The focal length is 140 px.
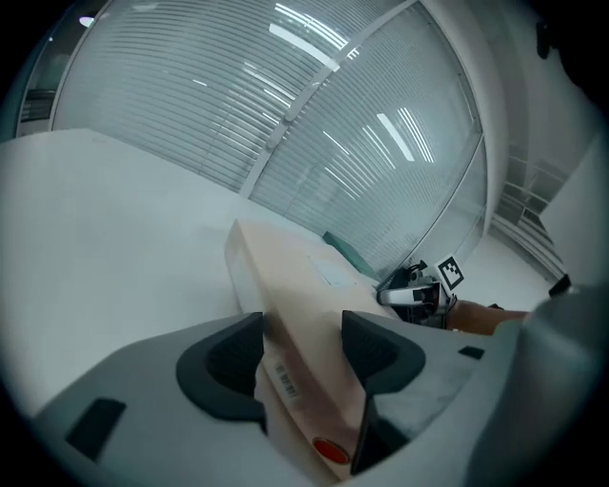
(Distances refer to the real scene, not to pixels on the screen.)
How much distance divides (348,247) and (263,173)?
0.45 m

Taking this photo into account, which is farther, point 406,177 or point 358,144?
point 406,177

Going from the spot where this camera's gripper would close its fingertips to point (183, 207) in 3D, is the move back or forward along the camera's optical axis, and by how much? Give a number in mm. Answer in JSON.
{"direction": "forward", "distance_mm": 115}

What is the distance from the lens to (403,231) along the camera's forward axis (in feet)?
2.59

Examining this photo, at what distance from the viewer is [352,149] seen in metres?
0.47

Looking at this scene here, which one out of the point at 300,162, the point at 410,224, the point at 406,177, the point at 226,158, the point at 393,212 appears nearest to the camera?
the point at 226,158

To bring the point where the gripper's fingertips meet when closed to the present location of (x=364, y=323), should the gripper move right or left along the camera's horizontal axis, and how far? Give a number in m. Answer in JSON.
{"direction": "right", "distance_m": 0.025}

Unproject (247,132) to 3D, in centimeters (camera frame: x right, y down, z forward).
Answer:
(-17.2, -33.7, 35.5)

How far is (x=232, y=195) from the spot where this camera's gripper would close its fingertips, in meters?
0.43

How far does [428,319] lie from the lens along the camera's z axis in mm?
199

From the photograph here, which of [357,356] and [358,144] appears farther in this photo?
[358,144]

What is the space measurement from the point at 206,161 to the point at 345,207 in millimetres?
547

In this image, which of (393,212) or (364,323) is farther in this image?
(393,212)

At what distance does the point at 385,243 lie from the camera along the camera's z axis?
79.9cm

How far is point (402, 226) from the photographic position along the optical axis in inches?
30.05

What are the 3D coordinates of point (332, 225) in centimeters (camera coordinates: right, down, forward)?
(12.3, -7.9, 62.8)

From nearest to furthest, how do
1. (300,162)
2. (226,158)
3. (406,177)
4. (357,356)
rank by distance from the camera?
(357,356)
(226,158)
(300,162)
(406,177)

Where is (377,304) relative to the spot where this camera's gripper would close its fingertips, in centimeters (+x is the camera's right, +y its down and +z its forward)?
(10.5, 4.2, 9.0)

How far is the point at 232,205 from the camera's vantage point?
0.36 metres

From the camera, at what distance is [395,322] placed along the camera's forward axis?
61 millimetres

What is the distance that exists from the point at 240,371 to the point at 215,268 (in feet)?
0.50

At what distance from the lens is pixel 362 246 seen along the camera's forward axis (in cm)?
75.3

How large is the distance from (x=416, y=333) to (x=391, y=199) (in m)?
0.75

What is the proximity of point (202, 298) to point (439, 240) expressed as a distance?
5.041ft

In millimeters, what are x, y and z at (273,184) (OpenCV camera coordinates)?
(-107, -205, 466)

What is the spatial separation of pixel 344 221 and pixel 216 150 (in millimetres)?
562

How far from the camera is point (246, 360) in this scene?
2.75 inches
